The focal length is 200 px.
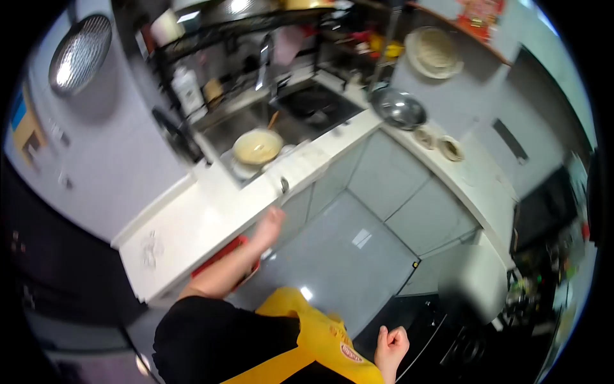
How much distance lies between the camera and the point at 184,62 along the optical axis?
1.498 ft

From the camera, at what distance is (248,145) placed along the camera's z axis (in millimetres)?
817

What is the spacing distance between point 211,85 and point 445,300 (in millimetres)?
1451

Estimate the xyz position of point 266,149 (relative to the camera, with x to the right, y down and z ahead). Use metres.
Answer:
(-0.164, -0.219, 0.867)

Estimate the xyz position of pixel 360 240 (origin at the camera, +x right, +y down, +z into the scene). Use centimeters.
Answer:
(46.1, 34.9, 150.4)

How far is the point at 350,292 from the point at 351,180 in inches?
36.26

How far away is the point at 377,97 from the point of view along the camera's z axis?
94.3 centimetres

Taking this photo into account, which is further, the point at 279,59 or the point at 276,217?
the point at 279,59

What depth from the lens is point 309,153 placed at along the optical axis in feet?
2.490

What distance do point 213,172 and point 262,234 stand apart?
1.297ft

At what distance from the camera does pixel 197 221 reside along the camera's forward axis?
630 mm

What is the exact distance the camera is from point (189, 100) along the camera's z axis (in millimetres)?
585

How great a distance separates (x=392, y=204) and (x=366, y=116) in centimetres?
70.0

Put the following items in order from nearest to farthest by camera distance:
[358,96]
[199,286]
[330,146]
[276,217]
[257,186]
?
[199,286]
[276,217]
[257,186]
[330,146]
[358,96]

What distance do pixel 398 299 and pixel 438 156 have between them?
3.177 ft

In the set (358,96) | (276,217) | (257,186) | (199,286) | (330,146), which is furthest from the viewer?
(358,96)

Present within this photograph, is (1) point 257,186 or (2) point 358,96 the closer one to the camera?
(1) point 257,186

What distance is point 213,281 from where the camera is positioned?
1.146 feet

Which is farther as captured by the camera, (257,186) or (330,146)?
(330,146)

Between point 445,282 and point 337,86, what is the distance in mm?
1257

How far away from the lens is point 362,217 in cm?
153.2

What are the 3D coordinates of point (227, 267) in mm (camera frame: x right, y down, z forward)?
(-165, 152, 388)

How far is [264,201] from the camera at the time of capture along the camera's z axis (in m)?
0.681
